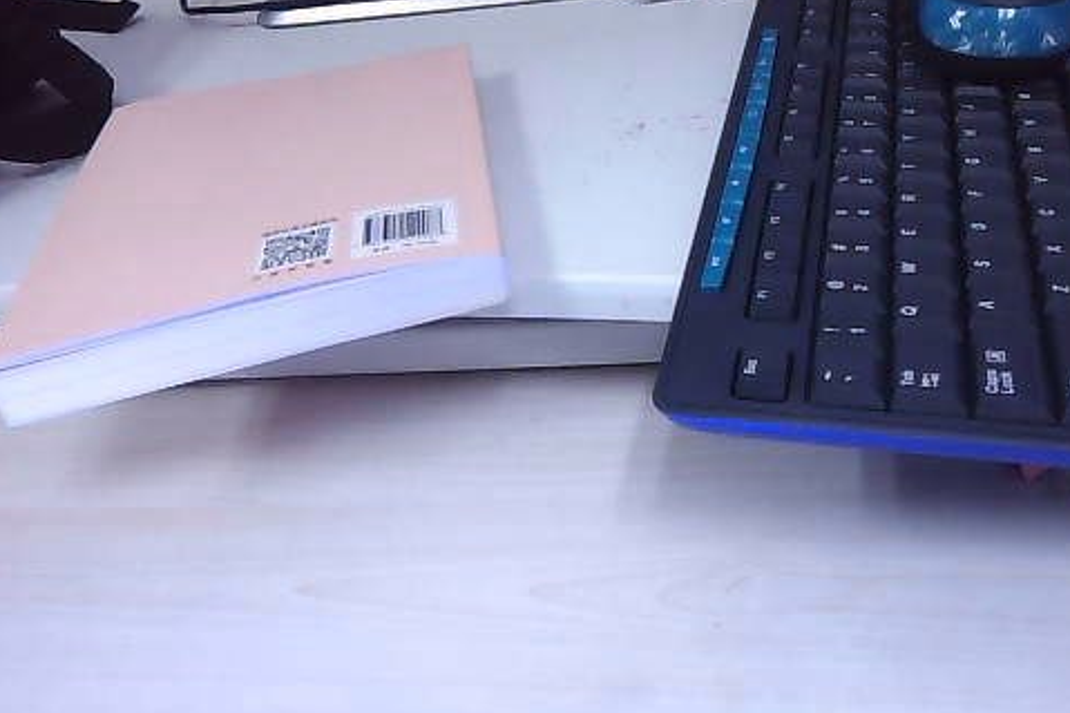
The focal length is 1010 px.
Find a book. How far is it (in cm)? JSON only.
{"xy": [255, 215], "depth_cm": 35.3}
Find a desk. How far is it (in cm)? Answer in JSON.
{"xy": [595, 582], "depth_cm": 30.0}
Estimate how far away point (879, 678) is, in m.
0.260
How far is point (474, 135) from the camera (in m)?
0.390
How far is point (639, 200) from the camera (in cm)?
36.5
